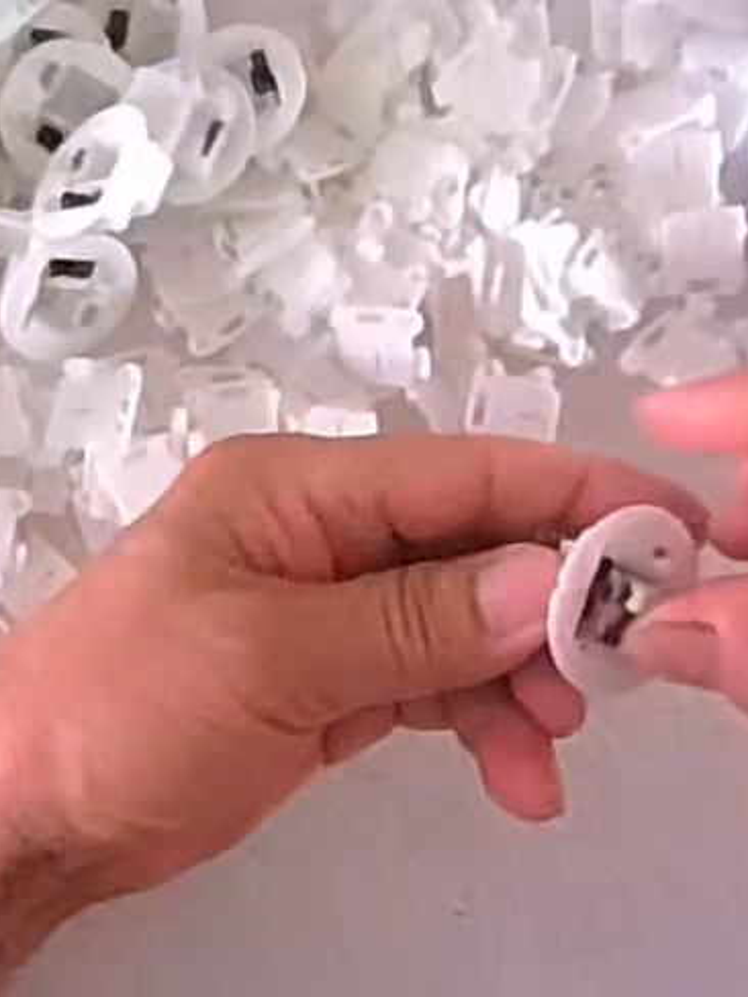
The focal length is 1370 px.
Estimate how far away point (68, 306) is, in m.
0.296
